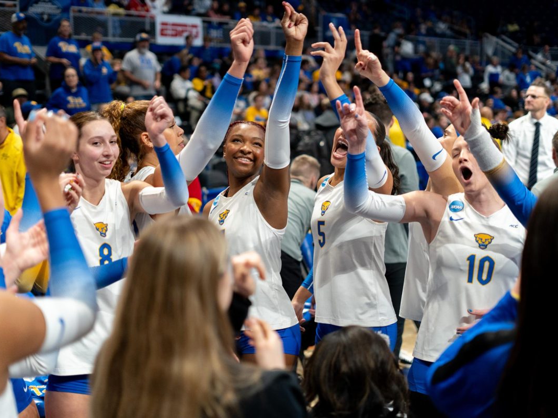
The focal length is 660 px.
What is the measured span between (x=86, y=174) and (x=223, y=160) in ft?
22.6

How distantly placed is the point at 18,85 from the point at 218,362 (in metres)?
9.35

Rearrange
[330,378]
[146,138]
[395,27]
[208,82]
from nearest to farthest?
[330,378] < [146,138] < [208,82] < [395,27]

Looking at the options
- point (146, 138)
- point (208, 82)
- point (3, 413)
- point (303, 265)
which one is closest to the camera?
point (3, 413)

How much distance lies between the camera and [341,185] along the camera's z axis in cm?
339

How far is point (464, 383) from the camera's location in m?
1.47

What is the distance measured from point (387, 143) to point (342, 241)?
0.82 meters

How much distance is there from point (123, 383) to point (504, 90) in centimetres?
1966

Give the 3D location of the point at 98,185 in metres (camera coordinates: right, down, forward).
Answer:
(-0.80, -0.10, 2.92)

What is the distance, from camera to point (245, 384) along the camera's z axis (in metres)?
1.37

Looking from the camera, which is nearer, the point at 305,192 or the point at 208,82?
the point at 305,192

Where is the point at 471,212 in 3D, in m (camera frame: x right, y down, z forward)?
(0.83, 0.01, 2.83)

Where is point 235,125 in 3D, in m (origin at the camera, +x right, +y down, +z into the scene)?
(-0.22, -0.42, 3.30)

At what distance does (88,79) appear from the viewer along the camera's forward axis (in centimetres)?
1064

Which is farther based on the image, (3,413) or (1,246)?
(1,246)

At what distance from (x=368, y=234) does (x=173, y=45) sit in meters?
12.9

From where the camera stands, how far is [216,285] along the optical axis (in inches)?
55.7

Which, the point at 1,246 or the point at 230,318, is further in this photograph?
the point at 1,246

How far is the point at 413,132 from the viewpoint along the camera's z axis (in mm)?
3095

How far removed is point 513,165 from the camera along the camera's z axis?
24.2 ft

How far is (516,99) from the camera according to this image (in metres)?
17.0

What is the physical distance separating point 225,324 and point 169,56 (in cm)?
1427

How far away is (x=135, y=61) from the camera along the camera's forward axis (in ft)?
38.5
